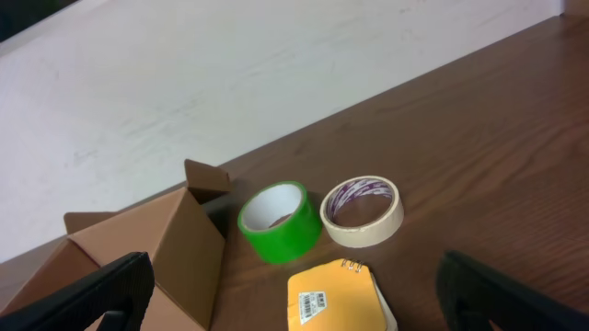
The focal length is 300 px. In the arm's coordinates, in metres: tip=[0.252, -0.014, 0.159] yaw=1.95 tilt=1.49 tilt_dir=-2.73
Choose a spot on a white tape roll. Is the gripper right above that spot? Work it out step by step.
White tape roll: pixel (363, 211)
Going straight down, the gripper lands: below the picture
Gap right in the picture ≈ 0.013 m
Gap up in the picture ≈ 0.214 m
Picture right, in the arm's axes = (cos(yaw), sin(yaw)) = (cos(1.95), sin(1.95)) = (-0.370, 0.929)
Picture up, in the arm's axes = (-sin(yaw), cos(yaw)) = (-0.929, -0.370)
Move = gap right × picture right + gap up × picture up = 0.013 × (-0.370, 0.929) + 0.214 × (-0.929, -0.370) = (-0.204, -0.067) m
New position = tip + move = (0.252, -0.014) + (-0.204, -0.067) = (0.048, -0.081) m
Length of the move = √((-0.204)² + (-0.067)²) = 0.215 m
Lined up (within 0.02 m)? 0.215 ≥ 0.02, so no
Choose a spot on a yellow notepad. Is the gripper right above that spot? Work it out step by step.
Yellow notepad: pixel (336, 297)
Going straight down, the gripper lands: below the picture
Gap right in the picture ≈ -0.028 m
Gap up in the picture ≈ 0.099 m
Picture right, in the arm's axes = (cos(yaw), sin(yaw)) = (cos(1.95), sin(1.95)) = (-0.370, 0.929)
Picture up, in the arm's axes = (-sin(yaw), cos(yaw)) = (-0.929, -0.370)
Move = gap right × picture right + gap up × picture up = -0.028 × (-0.370, 0.929) + 0.099 × (-0.929, -0.370) = (-0.082, -0.063) m
New position = tip + move = (0.252, -0.014) + (-0.082, -0.063) = (0.170, -0.077) m
Length of the move = √((-0.082)² + (-0.063)²) = 0.103 m
Lined up (within 0.02 m)? 0.103 ≥ 0.02, so no
